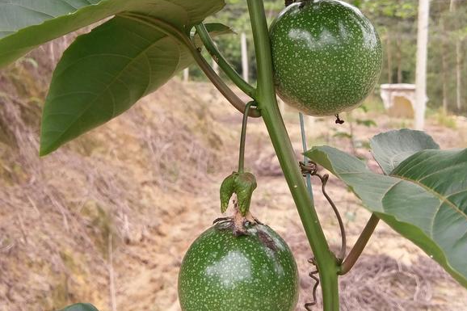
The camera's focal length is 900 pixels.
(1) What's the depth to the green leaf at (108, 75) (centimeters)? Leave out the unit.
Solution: 51.3
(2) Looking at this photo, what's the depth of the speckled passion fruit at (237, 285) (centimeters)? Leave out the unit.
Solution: 44.6
